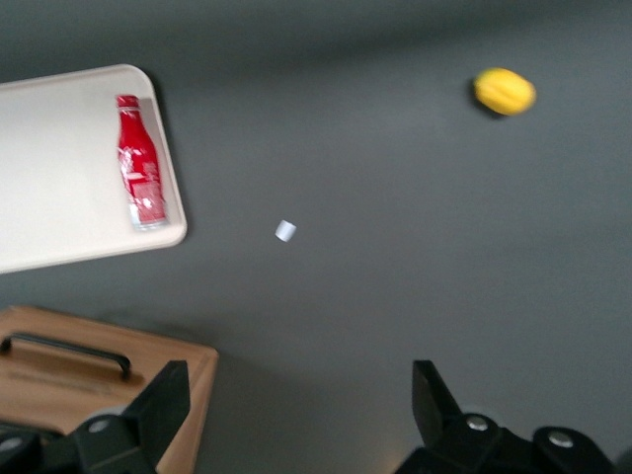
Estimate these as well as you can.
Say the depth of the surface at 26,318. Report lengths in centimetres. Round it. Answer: 57 cm, roughly.
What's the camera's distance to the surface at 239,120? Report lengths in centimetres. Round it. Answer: Depth: 57 cm.
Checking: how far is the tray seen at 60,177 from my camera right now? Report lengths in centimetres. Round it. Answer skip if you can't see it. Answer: The depth is 57 cm.
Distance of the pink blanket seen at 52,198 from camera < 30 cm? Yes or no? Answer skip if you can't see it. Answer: skip
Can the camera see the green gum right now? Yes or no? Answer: No
